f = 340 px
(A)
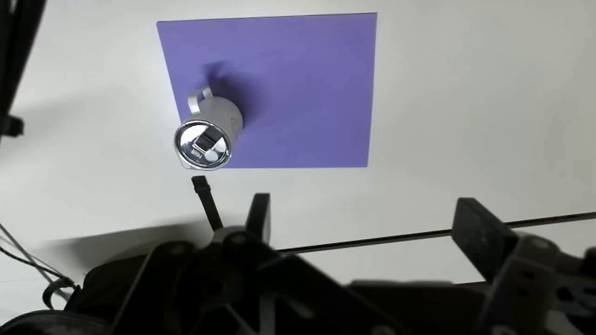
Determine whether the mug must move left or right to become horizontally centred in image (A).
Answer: Right.
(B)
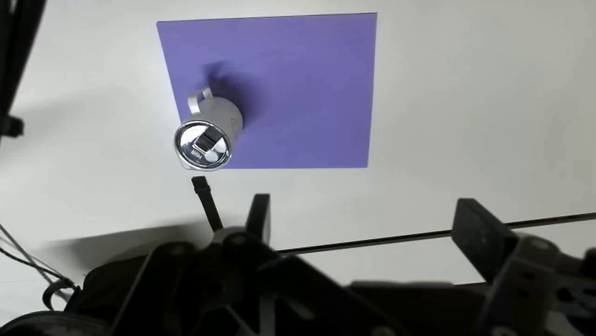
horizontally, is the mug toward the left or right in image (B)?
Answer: Left.
